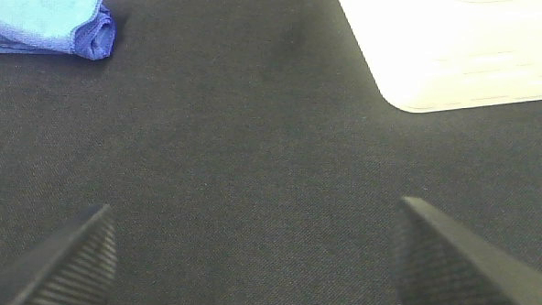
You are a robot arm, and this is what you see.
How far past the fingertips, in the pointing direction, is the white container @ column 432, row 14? 0.247 m
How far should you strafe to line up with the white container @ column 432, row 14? 0.143 m to the right
